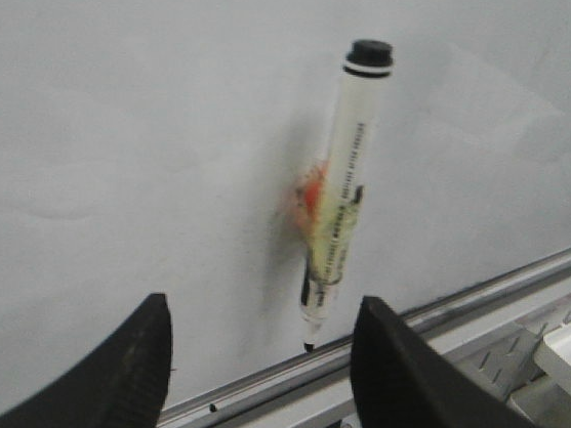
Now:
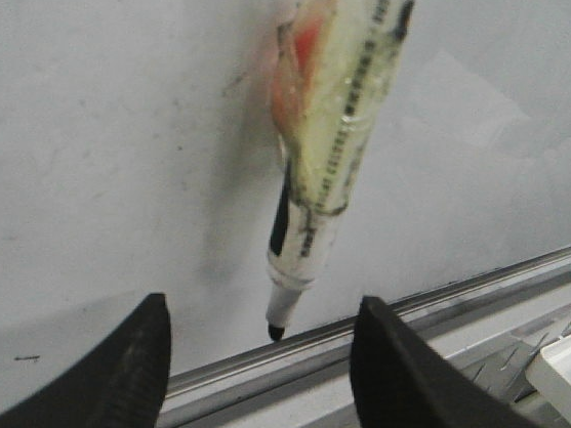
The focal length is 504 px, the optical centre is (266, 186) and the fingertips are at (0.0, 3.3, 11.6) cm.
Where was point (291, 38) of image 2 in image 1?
[303, 196]
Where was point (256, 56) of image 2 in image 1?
[286, 202]
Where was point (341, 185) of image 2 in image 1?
[336, 269]
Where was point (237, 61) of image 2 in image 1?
[275, 206]
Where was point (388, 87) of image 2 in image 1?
[356, 222]
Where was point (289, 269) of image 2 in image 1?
[312, 313]
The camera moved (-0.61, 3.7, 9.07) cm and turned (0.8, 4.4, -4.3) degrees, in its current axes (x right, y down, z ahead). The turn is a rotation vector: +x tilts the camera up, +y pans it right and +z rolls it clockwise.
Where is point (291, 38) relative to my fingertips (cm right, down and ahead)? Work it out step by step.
Same point in image 1: (303, 196)
Lens distortion: small
Without the rotation = (303, 196) rotated by (-0.8, -4.4, 4.3) degrees = (263, 204)
Shift in y = 204 - 38 = 166 px
Pixels from centre = 204 - 186 = 18 px
Depth = (focal length × move down - pixels from centre × move ahead) / shift = (504 × 3.7 - 18 × 9.07) / 166 = (1864.8 - 163.26) / 166 = 1701.54 / 166 = 10.3 cm
Right of the camera = (x - centre x) × depth / focal length = (291 - 266) × 10.3 / 504 = 0.5 cm
Down from the camera = (y - centre y) × depth / focal length = (38 - 186) × 10.3 / 504 = -3.0 cm
From the fingertips = (right, down, depth) - fingertips = (0.5, -3.0, 10.3) - (0.0, 3.3, 11.6) = (0.5, -6.3, -1.3) cm
Would closing now pinch that exact spot? no
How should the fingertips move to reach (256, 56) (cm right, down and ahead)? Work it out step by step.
Same point in image 1: (286, 202)
Lens distortion: small
Without the rotation = (286, 202) rotated by (-0.8, -4.4, 4.3) degrees = (246, 209)
Shift in y = 209 - 56 = 153 px
Pixels from centre = 209 - 186 = 23 px
Depth = (focal length × move down - pixels from centre × move ahead) / shift = (504 × 3.7 - 23 × 9.07) / 153 = (1864.8 - 208.61) / 153 = 1656.19 / 153 = 10.8 cm
Right of the camera = (x - centre x) × depth / focal length = (256 - 266) × 10.8 / 504 = -0.2 cm
Down from the camera = (y - centre y) × depth / focal length = (56 - 186) × 10.8 / 504 = -2.8 cm
From the fingertips = (right, down, depth) - fingertips = (-0.2, -2.8, 10.8) - (0.0, 3.3, 11.6) = (-0.2, -6.1, -0.8) cm
Would closing now pinch that exact spot? no
